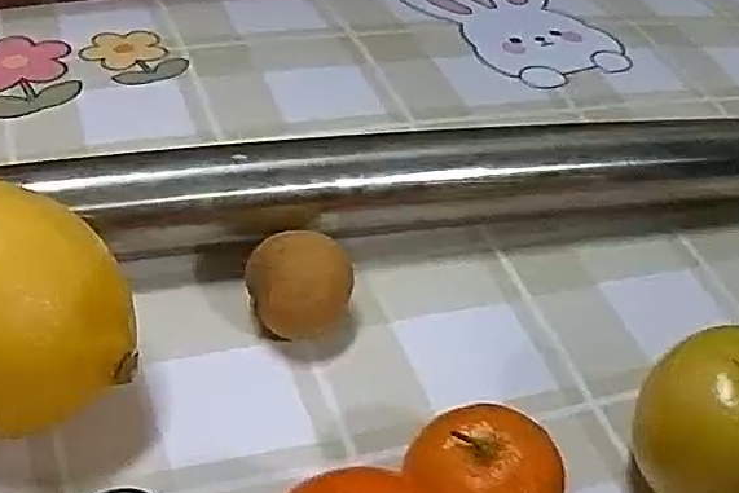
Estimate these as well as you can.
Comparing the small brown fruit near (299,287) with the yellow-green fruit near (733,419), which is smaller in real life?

the small brown fruit

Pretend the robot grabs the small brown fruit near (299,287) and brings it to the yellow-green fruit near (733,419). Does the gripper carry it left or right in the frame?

right

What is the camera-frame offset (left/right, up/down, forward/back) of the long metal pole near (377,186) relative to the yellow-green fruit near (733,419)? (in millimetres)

left by 74 millimeters, up by 55 millimeters, forward by 63 millimeters

